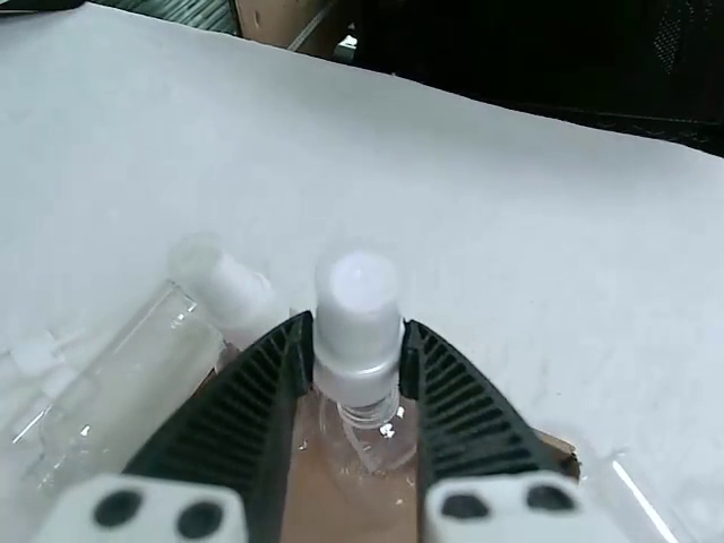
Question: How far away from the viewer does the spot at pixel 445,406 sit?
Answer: 10.3 cm

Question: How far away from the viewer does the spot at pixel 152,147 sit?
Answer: 41.4 cm

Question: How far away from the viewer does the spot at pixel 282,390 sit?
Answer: 11.0 cm

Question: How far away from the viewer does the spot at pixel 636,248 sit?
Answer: 35.1 cm

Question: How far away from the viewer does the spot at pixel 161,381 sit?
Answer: 28.6 cm

